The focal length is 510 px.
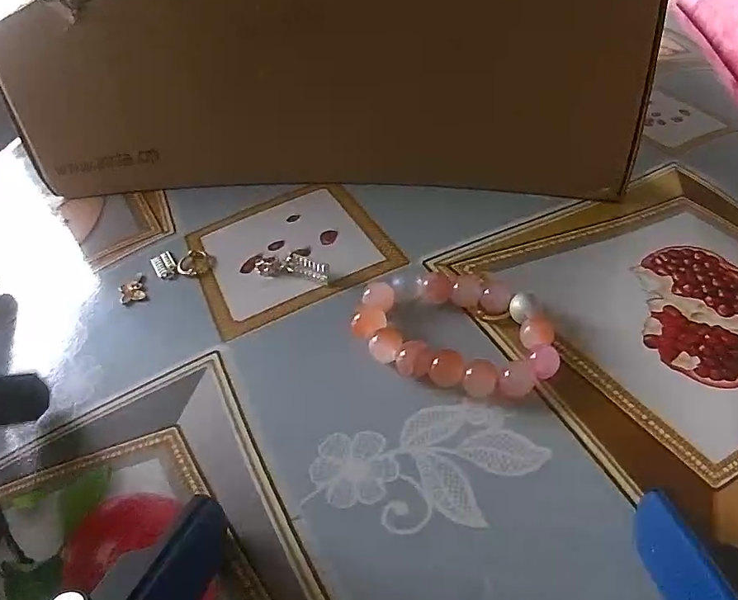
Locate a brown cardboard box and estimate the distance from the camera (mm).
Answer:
(342, 61), 169 mm

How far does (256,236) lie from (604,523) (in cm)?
15.9

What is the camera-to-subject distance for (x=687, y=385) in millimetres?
124

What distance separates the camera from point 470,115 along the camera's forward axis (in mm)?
175

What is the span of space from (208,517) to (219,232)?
12.7cm

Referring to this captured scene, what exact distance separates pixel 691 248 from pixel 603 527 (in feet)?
0.383

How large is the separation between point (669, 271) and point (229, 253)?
16.3 centimetres

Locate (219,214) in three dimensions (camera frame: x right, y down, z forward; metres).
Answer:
(-0.065, -0.038, 0.212)

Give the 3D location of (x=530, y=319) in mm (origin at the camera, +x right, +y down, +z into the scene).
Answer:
(47, 5, 142)

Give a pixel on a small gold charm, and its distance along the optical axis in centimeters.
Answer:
(134, 292), 18.6 centimeters

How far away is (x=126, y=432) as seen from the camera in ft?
0.462

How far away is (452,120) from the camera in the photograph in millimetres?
178

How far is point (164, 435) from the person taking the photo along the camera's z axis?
13.9cm

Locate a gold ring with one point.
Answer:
[196,263]

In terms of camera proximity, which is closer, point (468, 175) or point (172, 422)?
point (172, 422)

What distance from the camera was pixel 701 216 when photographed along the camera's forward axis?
174mm

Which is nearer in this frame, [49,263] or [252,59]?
[252,59]

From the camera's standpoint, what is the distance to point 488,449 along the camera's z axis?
122 mm

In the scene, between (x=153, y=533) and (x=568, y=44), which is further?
(x=568, y=44)

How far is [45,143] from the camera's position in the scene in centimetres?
22.3
